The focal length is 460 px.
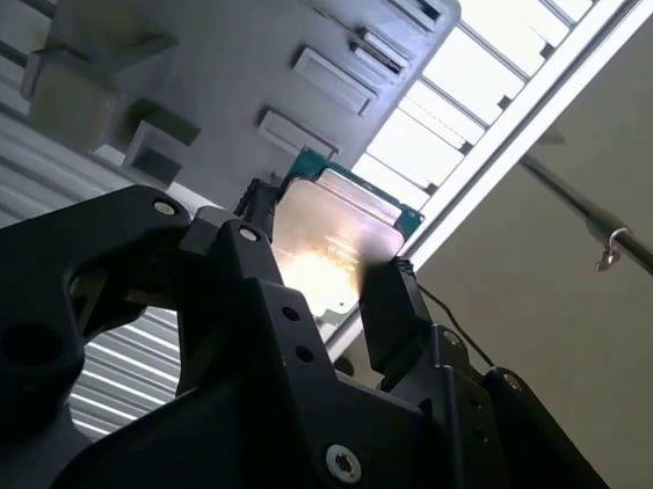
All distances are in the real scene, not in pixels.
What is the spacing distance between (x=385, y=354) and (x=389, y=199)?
0.046 m

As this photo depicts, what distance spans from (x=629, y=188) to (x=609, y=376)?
0.722 meters

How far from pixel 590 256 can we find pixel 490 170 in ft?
3.961

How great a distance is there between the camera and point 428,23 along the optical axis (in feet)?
0.906

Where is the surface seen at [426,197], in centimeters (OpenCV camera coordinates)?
(7.9, -3.7, 36.7)

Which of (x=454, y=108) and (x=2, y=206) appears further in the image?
(x=2, y=206)

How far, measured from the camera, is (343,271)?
0.494ft

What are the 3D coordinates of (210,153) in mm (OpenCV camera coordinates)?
(-85, -66, 334)

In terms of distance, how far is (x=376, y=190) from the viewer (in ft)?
0.458

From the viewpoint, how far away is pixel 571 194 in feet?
1.872

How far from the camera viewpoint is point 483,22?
0.305 m

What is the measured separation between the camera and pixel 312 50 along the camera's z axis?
30.0cm

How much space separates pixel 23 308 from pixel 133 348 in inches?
16.02

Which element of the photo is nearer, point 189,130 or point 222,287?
point 222,287

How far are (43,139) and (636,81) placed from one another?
1299 millimetres

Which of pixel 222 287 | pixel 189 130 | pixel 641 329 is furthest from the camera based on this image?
pixel 641 329

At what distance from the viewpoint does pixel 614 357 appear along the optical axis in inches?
61.73

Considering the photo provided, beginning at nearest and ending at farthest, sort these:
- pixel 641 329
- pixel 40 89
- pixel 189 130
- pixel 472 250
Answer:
1. pixel 40 89
2. pixel 189 130
3. pixel 472 250
4. pixel 641 329

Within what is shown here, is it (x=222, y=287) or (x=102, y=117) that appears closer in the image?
(x=222, y=287)

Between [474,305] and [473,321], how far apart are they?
67mm

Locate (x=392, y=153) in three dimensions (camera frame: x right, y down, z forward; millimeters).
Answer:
(49, -68, 347)

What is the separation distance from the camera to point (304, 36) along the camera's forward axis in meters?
0.298

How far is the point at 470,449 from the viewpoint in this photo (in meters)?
0.077
